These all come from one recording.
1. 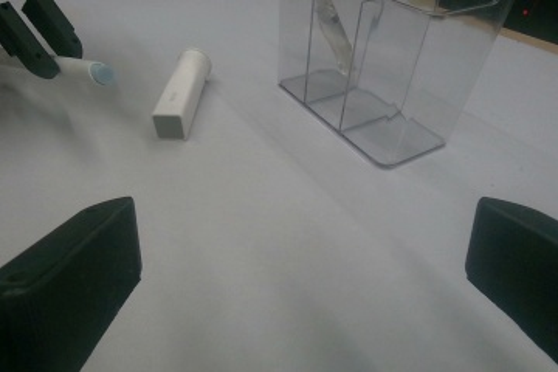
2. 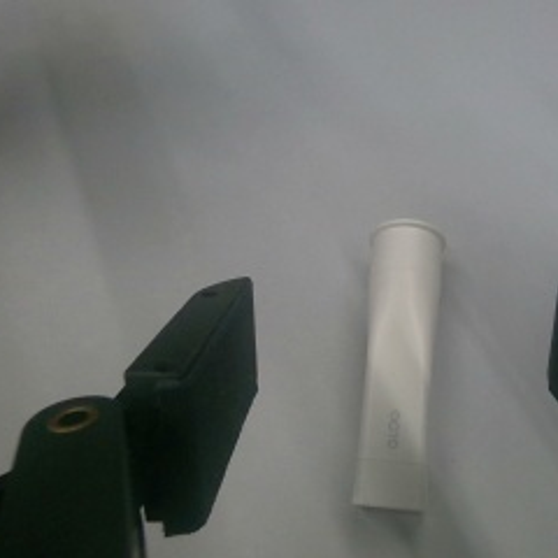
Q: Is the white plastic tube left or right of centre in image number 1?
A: left
